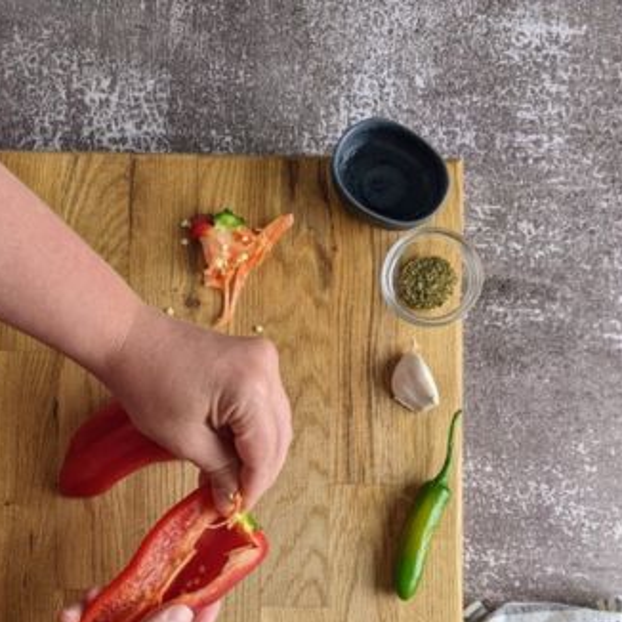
Operator: depth of the halved red pepper at pixel (174, 571)
(Unit: mm) Tell me briefly.
Robot: Estimated at 946 millimetres.
Operator: How far is the small glass bowl at pixel (439, 248) located from the halved red pepper at pixel (174, 571), in mm? Tell me briefly.
Robot: The distance is about 264 millimetres.
Operator: Give me the range from the camera to the green chili pepper at pixel (424, 525). (Unit: mm) Tell me briefly.
Robot: I'd say 974 millimetres.
